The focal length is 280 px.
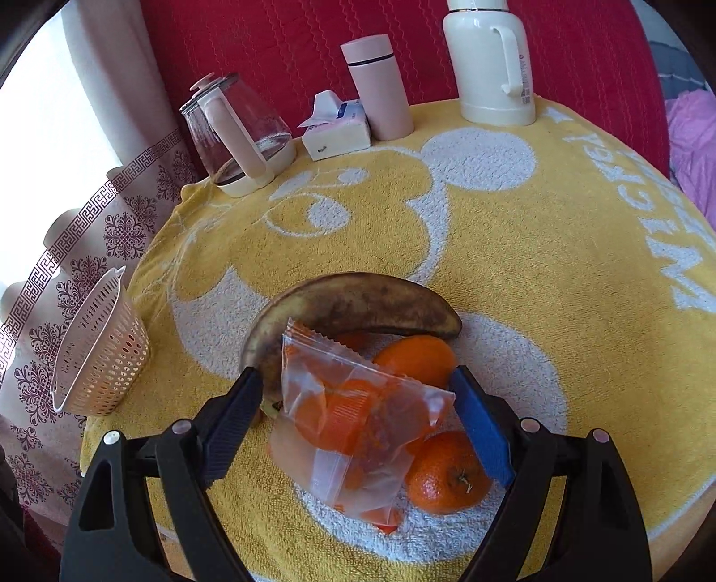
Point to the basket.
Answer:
(101, 354)

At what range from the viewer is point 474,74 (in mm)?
260

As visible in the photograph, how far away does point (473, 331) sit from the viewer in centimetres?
14.9

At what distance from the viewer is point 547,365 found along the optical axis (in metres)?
0.12

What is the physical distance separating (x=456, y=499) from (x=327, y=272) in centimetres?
18.0

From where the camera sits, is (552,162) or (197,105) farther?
(197,105)

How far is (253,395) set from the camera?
3.99 inches

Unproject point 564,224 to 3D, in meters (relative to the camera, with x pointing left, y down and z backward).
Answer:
(-0.166, -0.056, -0.168)

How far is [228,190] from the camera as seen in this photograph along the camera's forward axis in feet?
1.27

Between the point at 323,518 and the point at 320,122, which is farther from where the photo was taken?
the point at 320,122

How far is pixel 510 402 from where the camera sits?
0.12 m

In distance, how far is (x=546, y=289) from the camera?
0.15m

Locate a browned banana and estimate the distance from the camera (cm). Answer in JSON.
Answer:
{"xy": [354, 305], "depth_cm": 11.8}

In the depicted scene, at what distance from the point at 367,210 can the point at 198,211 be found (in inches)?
13.52

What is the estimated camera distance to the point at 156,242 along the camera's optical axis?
0.37m

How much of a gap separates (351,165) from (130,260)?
61.1 centimetres

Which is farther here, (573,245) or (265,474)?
(573,245)

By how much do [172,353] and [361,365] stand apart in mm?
221

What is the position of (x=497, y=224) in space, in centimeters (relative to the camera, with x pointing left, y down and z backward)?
(-11.0, -5.5, -19.0)
